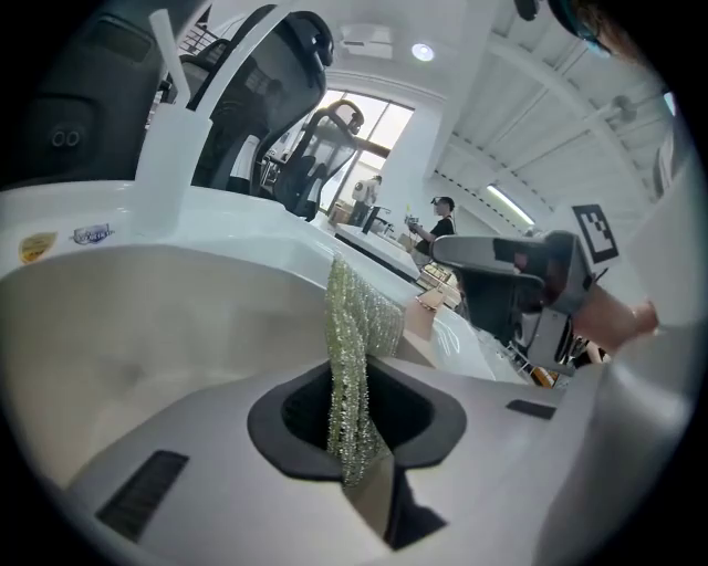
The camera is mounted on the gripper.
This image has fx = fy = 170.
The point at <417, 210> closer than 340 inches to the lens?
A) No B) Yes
B) Yes
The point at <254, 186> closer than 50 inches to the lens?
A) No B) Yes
B) Yes
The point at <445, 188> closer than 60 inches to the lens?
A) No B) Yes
A) No
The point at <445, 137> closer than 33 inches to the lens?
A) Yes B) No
B) No
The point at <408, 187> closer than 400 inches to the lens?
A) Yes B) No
A) Yes
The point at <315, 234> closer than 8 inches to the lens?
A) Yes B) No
B) No
